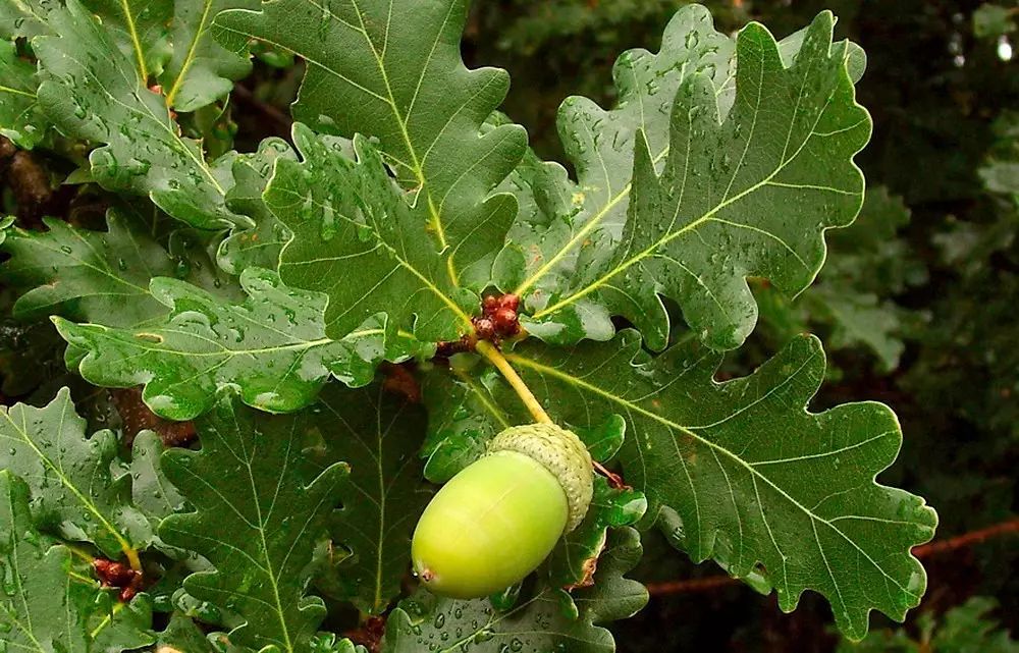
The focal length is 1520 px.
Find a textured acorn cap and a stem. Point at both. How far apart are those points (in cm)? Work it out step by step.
Textured acorn cap: pixel (554, 460), depth ≈ 19.8 cm
Stem: pixel (514, 381), depth ≈ 21.0 cm
Offset in the image plane ≈ 1.1 cm
Depth offset = 21.0 − 19.8 = 1.2 cm
Distance = √(offset in the image plane² + depth offset²) = √(1.1² + 1.2²) = 1.6 cm
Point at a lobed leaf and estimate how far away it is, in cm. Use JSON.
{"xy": [753, 469], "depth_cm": 21.1}
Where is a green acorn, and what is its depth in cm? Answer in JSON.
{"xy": [504, 511], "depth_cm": 19.0}
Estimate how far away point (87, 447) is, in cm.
21.9
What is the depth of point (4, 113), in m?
0.221
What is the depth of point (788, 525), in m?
0.209
